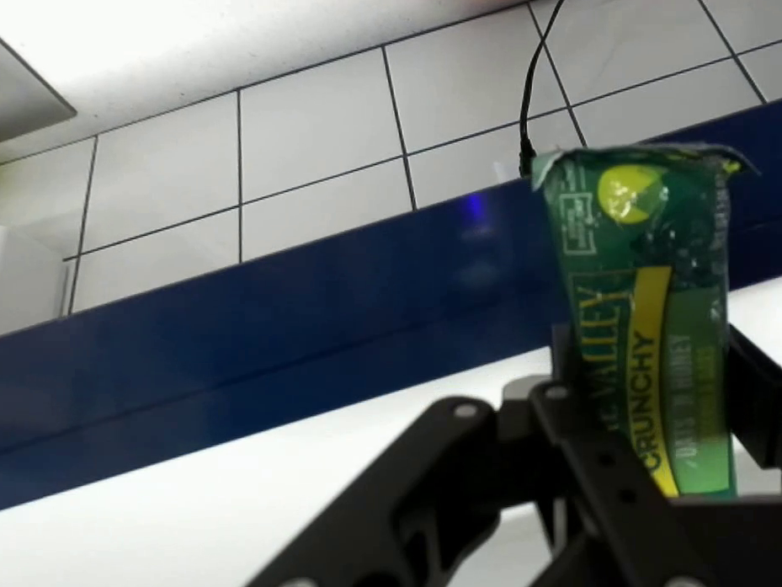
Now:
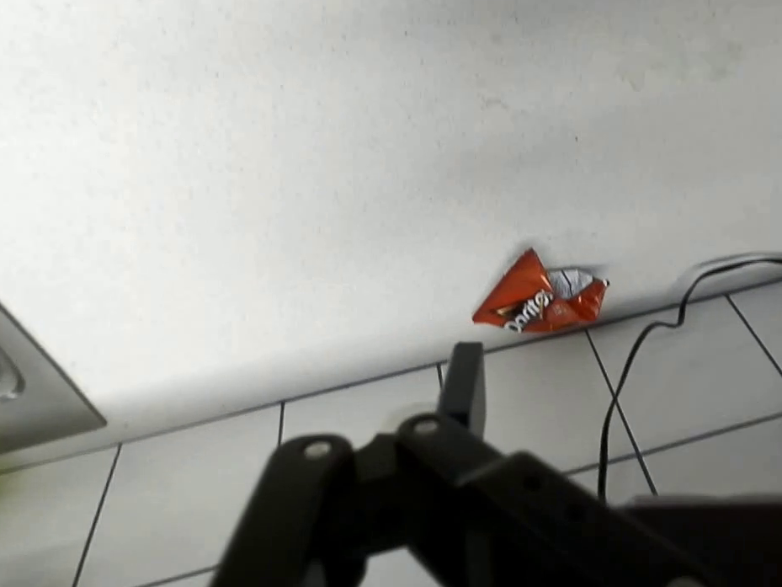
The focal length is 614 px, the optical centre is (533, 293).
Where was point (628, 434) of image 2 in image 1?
[560, 87]
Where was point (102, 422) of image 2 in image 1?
[73, 112]
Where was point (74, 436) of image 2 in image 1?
[51, 127]
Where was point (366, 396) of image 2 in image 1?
[316, 79]
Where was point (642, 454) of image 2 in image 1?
[572, 106]
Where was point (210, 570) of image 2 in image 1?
[192, 223]
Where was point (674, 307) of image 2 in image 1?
out of view
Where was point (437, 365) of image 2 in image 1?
[381, 47]
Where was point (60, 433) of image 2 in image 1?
[36, 124]
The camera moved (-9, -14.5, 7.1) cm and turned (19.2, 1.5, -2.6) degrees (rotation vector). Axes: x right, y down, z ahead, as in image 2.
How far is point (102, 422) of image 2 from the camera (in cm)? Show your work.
In image 1: (73, 112)
Lens distortion: small
Without the rotation = (73, 112) rotated by (-19.2, -1.5, 2.6) degrees = (73, 301)
Disparity in y = 301 - 422 = -121 px
Pixels from centre = 301 - 293 = 8 px
Depth = (focal length * move down - pixels from centre * move ahead) / disparity = (614 * (-14.5) - 8 * 7.1) / (-121) = (-8903 - 56.8) / (-121) = -8959.8 / (-121) = 74.0 cm
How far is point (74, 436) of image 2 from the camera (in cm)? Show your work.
In image 1: (51, 127)
Lens distortion: small
Without the rotation = (51, 127) rotated by (-19.2, -1.5, 2.6) degrees = (47, 314)
Disparity in y = 314 - 436 = -122 px
Pixels from centre = 314 - 293 = 21 px
Depth = (focal length * move down - pixels from centre * move ahead) / disparity = (614 * (-14.5) - 21 * 7.1) / (-122) = (-8903 - 149.1) / (-122) = -9052.1 / (-122) = 74.2 cm
